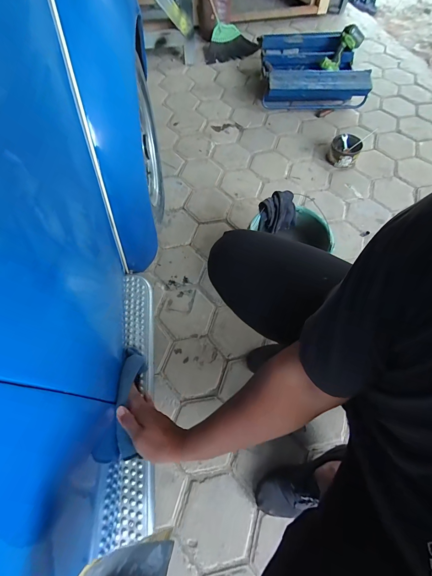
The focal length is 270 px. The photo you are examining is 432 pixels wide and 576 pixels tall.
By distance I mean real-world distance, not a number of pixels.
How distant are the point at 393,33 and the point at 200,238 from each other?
6.871ft

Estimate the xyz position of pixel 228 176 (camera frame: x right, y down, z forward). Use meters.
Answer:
(0.060, -0.532, 1.271)

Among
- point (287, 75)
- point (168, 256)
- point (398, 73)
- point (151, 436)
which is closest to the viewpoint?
point (151, 436)

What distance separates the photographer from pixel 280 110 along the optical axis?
1483mm

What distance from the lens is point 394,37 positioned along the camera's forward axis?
1806 mm

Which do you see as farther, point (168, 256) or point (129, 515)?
point (168, 256)

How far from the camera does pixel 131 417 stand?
1.689ft

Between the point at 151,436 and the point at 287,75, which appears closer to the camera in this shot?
the point at 151,436

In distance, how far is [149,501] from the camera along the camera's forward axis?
555mm

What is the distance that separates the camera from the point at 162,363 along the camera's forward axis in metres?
0.91

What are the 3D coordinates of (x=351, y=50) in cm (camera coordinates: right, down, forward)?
(72.6, -127.3, 143.3)

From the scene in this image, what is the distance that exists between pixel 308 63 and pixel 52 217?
1.75 metres

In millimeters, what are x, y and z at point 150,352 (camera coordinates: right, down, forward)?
(-168, 165, 688)

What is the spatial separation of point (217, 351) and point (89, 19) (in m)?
0.91

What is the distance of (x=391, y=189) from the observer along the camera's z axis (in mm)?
1240

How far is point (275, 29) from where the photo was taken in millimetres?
1865

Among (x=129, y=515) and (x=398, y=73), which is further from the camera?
(x=398, y=73)

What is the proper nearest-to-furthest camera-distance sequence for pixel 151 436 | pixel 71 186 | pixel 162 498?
1. pixel 71 186
2. pixel 151 436
3. pixel 162 498

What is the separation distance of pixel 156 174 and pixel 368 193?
0.96 m

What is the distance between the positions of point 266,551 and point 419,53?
2625 millimetres

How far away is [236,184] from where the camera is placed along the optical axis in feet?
4.13

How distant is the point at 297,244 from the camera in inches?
21.22

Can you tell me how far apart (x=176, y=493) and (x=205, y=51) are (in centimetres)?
240.9
